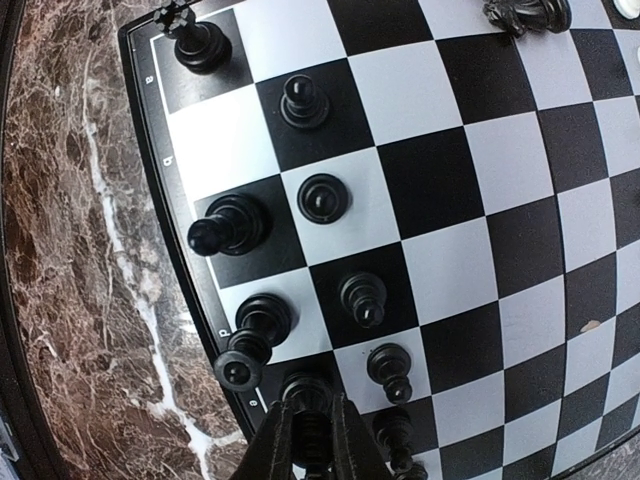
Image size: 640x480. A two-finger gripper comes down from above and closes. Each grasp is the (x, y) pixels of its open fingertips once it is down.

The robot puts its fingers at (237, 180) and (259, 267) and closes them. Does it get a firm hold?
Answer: Yes

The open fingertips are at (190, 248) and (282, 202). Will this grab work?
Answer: Yes

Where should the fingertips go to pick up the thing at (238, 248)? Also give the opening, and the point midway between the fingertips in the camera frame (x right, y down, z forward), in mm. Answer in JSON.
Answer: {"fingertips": [[174, 274], [305, 174]], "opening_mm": 53, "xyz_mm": [-23, -4, 102]}

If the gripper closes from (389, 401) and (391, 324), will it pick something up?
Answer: Yes

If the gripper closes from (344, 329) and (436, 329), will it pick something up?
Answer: No

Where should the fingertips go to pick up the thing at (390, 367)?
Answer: [[306, 366], [462, 363]]

